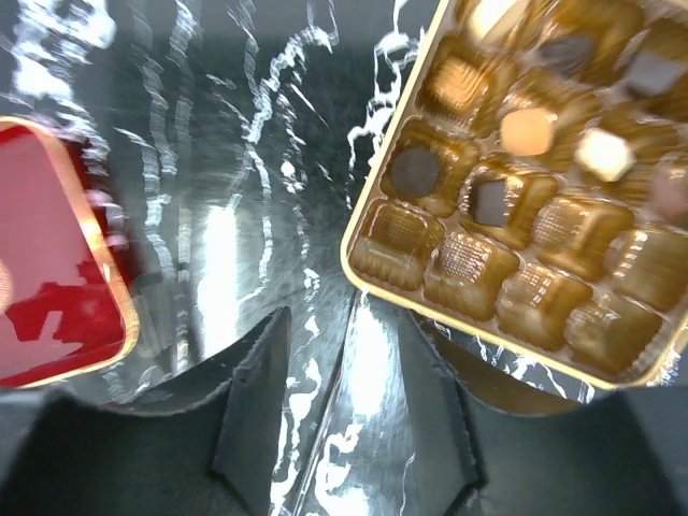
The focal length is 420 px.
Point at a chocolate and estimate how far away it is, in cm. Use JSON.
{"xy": [414, 174], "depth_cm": 24.4}
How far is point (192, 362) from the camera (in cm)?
30.1
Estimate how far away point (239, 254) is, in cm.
28.2
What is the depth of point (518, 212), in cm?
25.0
